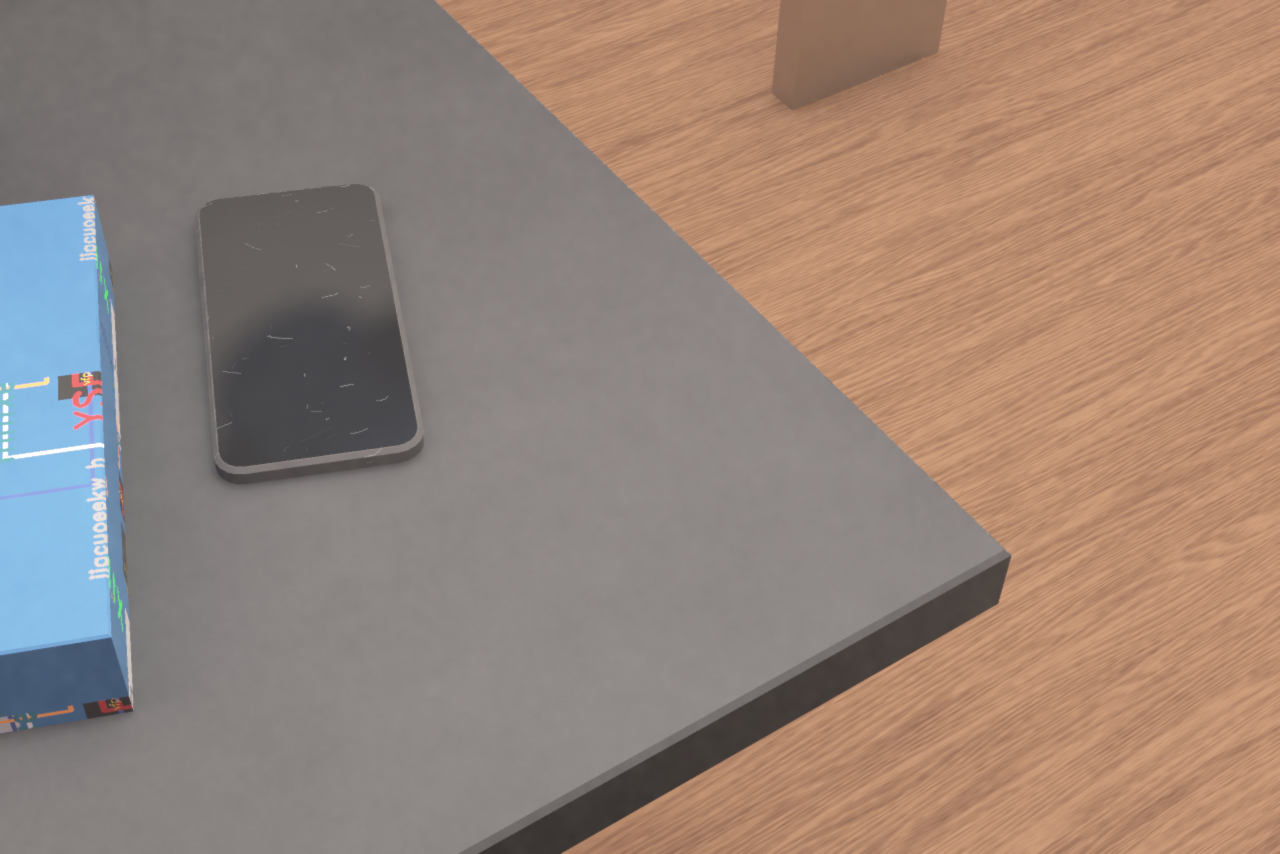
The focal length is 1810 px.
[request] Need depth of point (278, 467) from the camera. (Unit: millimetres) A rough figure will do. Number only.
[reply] 603
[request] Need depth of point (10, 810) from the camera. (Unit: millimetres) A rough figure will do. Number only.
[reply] 518
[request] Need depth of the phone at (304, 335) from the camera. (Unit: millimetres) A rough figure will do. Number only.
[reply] 646
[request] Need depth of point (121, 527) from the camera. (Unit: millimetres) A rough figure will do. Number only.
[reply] 582
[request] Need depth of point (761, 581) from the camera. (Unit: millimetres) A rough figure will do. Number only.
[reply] 584
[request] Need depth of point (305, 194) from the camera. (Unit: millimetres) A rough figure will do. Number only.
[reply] 701
